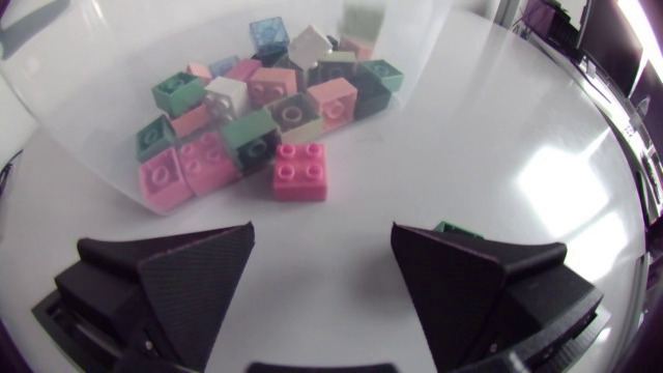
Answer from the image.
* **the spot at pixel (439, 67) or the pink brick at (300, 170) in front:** The pink brick at (300, 170).
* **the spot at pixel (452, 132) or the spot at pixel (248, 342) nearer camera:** The spot at pixel (248, 342).
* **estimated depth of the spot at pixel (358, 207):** 6 in.
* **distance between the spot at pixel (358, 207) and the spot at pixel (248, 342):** 4 in.
